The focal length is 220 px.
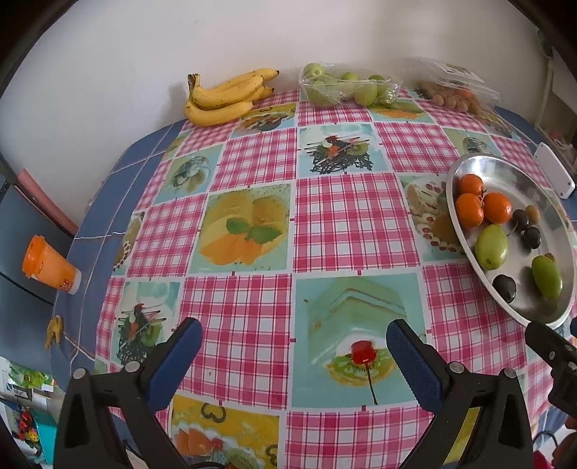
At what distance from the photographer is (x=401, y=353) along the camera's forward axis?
0.079m

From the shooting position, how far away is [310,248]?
21.9 cm

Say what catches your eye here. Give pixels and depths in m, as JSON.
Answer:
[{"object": "table", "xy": [252, 235], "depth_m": 0.243}]

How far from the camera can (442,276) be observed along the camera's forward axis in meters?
0.172

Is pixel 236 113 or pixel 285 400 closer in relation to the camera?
pixel 285 400

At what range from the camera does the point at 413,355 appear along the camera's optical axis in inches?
2.74

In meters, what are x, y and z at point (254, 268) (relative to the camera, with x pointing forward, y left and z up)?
(0.220, 0.035, -0.034)

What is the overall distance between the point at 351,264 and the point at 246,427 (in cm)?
17.9

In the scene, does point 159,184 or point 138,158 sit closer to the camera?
point 159,184

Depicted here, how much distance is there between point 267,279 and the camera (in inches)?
8.27

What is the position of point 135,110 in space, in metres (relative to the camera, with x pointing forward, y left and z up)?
(0.473, 0.458, 0.386)

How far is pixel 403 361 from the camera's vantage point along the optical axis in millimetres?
77

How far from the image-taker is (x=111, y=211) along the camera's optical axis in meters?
0.368

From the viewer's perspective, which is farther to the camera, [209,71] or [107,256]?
[209,71]

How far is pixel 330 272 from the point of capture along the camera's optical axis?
20.0 cm

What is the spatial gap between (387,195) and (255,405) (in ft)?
0.824

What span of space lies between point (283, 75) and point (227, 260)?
0.449 meters

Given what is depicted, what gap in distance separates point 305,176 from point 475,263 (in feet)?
0.705
